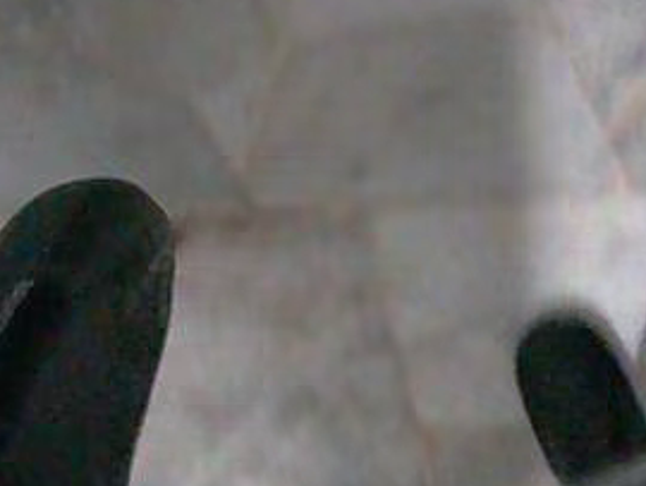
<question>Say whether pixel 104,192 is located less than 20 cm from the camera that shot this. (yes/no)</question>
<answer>Yes</answer>
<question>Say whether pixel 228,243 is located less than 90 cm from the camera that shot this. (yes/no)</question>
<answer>Yes</answer>
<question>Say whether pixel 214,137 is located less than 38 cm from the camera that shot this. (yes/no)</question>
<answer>No</answer>
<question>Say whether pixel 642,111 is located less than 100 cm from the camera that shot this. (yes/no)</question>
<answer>Yes</answer>
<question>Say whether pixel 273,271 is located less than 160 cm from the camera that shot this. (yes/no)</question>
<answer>Yes</answer>
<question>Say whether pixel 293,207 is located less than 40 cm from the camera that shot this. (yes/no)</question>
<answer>No</answer>
